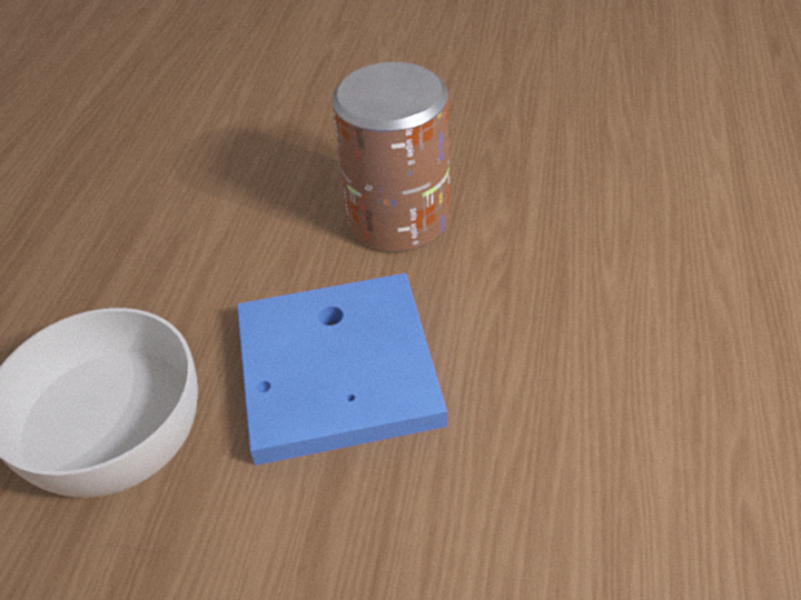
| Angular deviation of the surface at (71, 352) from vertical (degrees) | 15 |
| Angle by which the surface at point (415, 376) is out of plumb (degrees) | 90 |
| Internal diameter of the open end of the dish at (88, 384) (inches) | 4 |
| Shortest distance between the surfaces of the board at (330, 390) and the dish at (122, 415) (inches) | 1 |
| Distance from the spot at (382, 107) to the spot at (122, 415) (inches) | 10 |
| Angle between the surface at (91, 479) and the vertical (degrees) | 4 |
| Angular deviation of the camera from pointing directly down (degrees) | 43 |
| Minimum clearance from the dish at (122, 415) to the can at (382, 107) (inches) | 6 |
